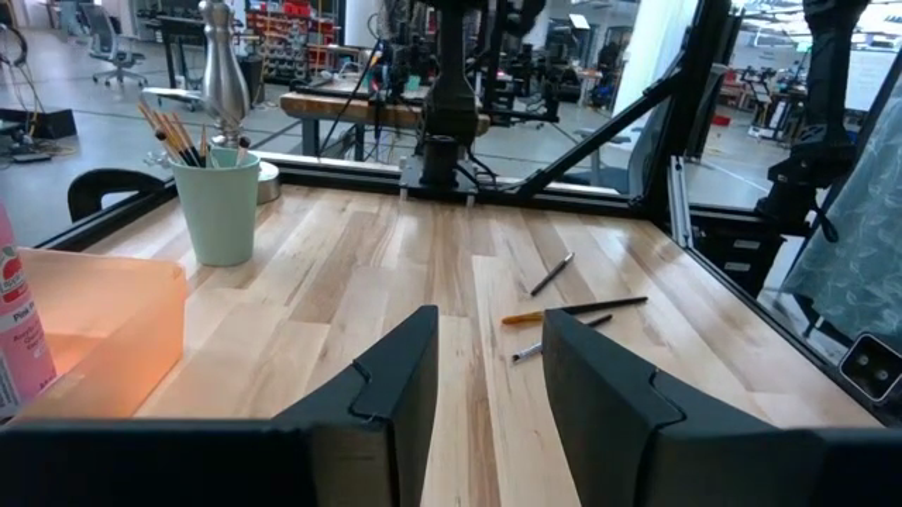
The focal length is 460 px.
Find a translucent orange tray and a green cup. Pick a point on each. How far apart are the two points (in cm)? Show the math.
Translucent orange tray: pixel (107, 297), depth ≈ 34.3 cm
Green cup: pixel (217, 189), depth ≈ 43.4 cm
Gap across the image ≈ 10.3 cm
Depth gap = 43.4 − 34.3 = 9.1 cm
Distance = √(gap across the image² + depth gap²) = √(10.3² + 9.1²) = 13.7 cm
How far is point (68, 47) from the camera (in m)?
4.668
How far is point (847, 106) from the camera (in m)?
0.757
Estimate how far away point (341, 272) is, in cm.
50.0
